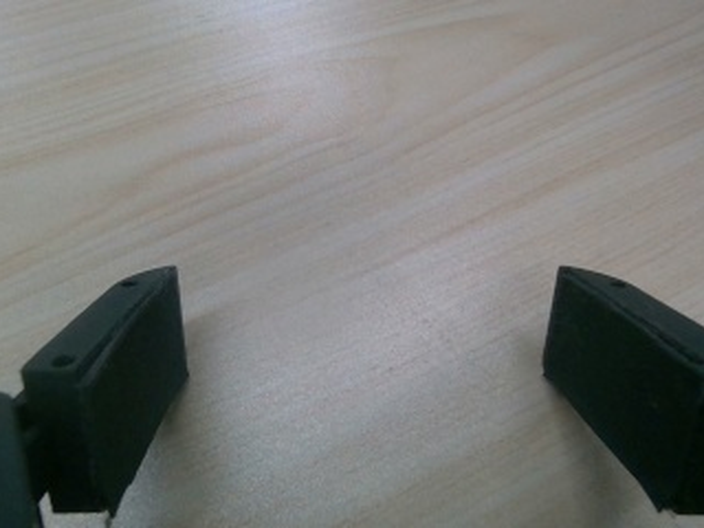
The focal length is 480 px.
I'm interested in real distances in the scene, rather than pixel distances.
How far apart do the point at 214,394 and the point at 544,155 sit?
4.29 inches

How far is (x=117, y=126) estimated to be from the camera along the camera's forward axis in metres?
0.135

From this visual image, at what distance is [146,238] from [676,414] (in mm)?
112

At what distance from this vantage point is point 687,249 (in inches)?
4.96

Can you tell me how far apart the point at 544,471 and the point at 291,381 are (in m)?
0.054

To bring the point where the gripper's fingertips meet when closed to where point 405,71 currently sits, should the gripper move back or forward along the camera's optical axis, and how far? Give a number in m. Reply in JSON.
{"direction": "forward", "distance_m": 0.038}

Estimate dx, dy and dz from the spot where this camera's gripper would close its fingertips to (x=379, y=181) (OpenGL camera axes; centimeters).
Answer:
(0.6, 3.0, -1.7)

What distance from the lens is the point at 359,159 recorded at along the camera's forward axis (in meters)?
0.134

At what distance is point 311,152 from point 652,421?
99mm

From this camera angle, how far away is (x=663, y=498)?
70 mm

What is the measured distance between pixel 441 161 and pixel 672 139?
6.8 centimetres

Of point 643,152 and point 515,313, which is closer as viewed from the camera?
point 515,313

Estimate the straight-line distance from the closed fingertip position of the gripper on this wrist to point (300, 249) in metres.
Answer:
0.019

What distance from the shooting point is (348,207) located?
0.126 meters

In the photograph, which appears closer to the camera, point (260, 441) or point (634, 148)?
point (260, 441)

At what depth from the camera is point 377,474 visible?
0.314 feet

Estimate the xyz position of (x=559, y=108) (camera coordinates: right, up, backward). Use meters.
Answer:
(0.062, 0.047, -0.148)

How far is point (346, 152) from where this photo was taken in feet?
0.442

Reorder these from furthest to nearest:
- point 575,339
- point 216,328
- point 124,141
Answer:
point 124,141 > point 216,328 > point 575,339

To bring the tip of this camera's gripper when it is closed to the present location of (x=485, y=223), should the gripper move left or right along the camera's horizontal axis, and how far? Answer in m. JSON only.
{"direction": "right", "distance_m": 0.033}

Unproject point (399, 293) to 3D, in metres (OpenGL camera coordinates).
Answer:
(0.011, -0.007, -0.115)

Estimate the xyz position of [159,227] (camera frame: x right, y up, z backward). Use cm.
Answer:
(-5.0, 0.9, -11.9)

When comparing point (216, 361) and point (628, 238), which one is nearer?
point (216, 361)

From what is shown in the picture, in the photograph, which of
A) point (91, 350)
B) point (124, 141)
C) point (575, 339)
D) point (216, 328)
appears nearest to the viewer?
point (91, 350)

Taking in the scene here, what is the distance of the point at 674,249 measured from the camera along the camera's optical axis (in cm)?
12.6

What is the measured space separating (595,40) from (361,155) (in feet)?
0.310

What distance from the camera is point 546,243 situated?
0.124 meters
